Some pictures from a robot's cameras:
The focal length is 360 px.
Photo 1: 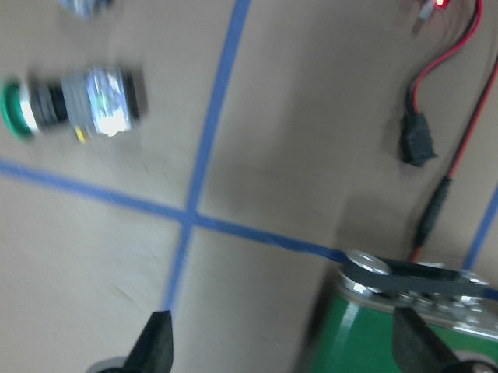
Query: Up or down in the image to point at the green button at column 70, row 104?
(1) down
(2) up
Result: (2)
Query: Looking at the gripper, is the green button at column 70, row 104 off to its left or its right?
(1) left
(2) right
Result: (1)
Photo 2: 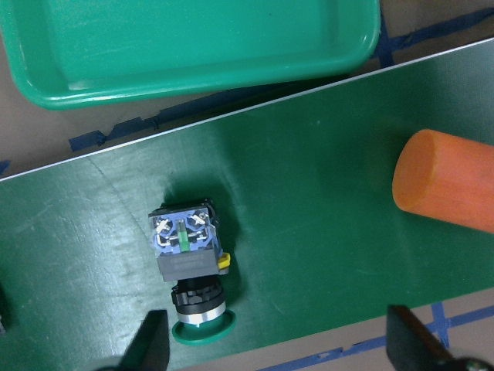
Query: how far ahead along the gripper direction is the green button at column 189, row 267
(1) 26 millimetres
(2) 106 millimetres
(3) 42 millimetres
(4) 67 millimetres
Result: (3)
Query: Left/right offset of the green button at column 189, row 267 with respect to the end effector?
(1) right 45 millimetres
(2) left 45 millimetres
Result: (2)
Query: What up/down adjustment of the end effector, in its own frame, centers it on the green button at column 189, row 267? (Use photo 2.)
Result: Up 7 millimetres
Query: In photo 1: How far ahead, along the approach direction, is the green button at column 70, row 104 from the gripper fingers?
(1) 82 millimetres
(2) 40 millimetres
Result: (1)
